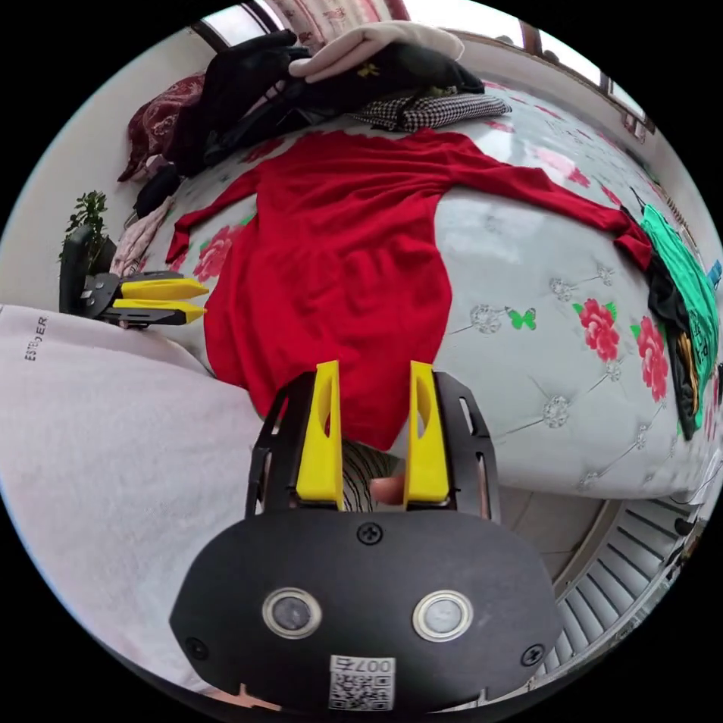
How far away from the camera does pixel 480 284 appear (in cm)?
19.0

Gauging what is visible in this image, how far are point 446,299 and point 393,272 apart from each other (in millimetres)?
60

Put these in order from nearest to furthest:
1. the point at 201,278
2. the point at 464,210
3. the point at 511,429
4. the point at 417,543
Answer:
the point at 417,543 < the point at 511,429 < the point at 464,210 < the point at 201,278

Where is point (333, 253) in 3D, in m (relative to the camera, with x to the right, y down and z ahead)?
(-0.032, -0.122, 0.222)

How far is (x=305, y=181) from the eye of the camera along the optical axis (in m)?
0.263

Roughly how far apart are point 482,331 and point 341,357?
13.6cm

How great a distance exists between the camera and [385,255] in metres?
0.212

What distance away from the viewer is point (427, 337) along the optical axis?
0.186 meters

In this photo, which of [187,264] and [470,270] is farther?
[187,264]

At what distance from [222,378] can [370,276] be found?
0.213m

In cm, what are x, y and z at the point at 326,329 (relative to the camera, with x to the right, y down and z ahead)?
(-3.5, -3.2, 20.7)

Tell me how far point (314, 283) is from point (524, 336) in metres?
0.221

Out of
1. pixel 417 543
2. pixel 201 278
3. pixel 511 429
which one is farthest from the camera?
pixel 201 278

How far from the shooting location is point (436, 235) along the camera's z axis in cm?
21.0

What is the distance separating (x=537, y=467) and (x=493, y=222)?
0.908 feet

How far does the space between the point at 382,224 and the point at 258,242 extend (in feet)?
0.564

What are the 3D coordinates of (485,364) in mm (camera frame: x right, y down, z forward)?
(112, 2, 174)

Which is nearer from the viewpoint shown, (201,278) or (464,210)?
(464,210)

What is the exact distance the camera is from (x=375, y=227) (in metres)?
0.216

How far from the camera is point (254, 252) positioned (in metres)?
0.247

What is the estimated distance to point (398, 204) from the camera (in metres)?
0.225

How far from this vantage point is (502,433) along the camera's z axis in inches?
6.29
